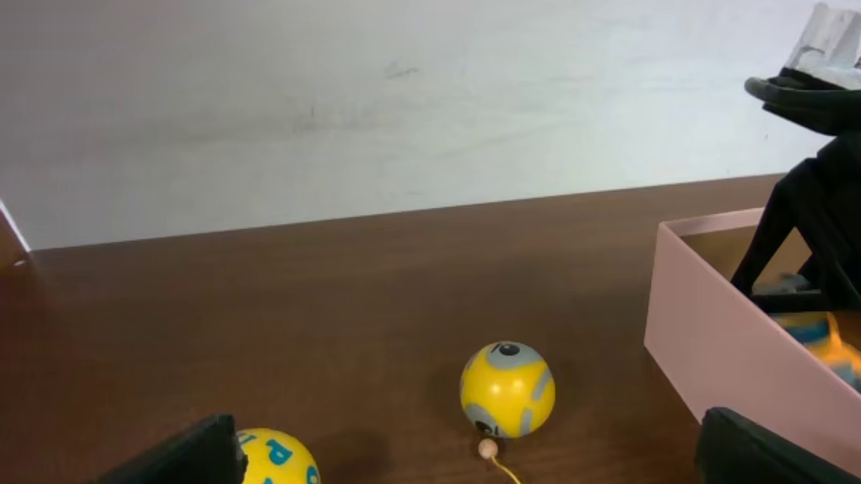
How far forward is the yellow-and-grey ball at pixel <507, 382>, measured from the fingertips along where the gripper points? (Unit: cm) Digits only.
14

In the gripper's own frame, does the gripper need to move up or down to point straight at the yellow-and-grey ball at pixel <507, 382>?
down

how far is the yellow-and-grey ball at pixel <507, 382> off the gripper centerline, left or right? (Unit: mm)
18 to the right

